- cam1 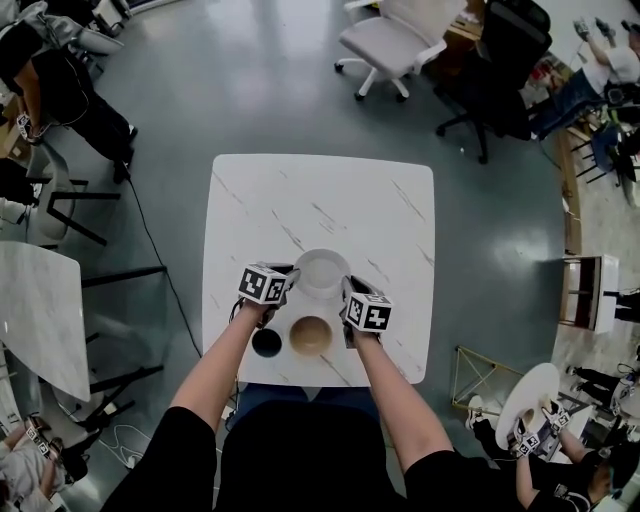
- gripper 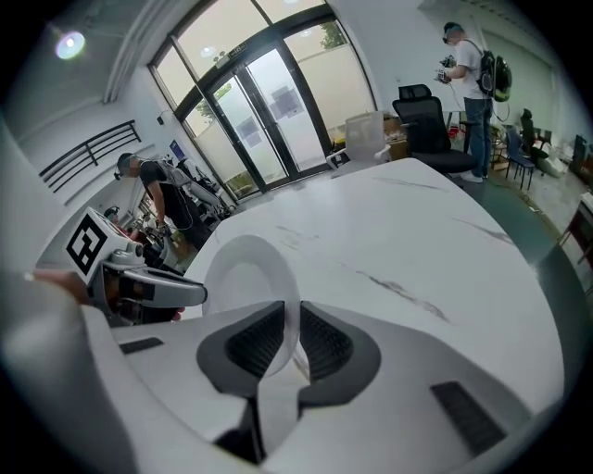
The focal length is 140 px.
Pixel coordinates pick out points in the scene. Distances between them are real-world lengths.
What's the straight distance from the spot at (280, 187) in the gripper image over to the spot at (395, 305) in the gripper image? 307.3 centimeters
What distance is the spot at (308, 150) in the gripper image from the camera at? 234.3 centimeters
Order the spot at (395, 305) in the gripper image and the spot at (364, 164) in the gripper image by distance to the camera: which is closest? the spot at (395, 305) in the gripper image
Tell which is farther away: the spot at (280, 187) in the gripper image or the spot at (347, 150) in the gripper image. the spot at (280, 187) in the gripper image
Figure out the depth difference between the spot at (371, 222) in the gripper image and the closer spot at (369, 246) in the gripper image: 2.7 centimeters
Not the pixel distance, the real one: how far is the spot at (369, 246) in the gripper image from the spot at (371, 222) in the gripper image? 4.9 centimeters
